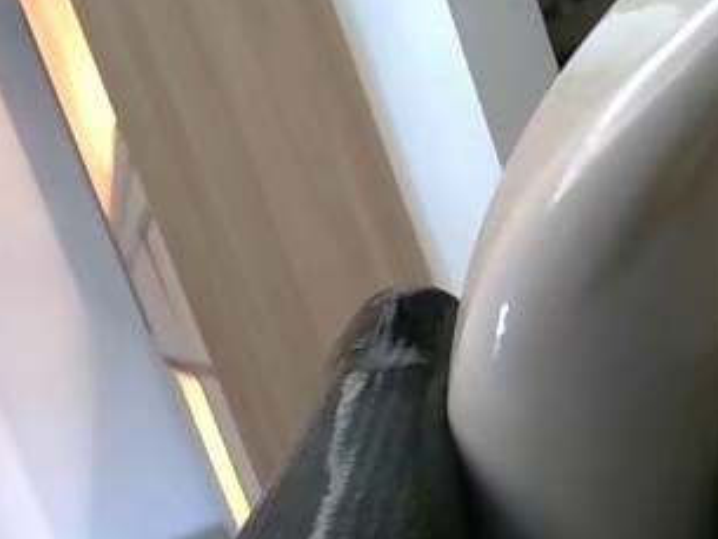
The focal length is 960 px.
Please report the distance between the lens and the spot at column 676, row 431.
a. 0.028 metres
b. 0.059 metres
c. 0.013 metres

b

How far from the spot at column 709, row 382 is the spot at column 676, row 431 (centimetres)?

0.4 centimetres

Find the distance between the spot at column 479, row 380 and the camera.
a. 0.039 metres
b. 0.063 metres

b

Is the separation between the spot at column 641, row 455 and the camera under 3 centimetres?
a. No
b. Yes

a

